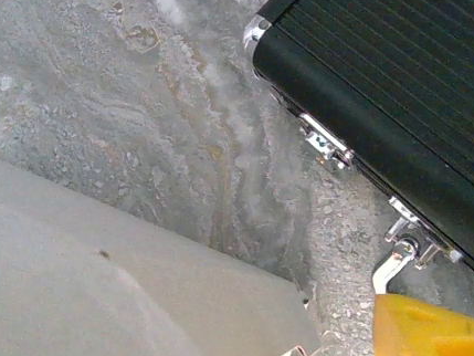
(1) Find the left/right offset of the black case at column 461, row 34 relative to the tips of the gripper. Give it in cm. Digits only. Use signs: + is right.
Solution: 5.5
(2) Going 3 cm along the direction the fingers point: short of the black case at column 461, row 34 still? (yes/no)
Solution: yes
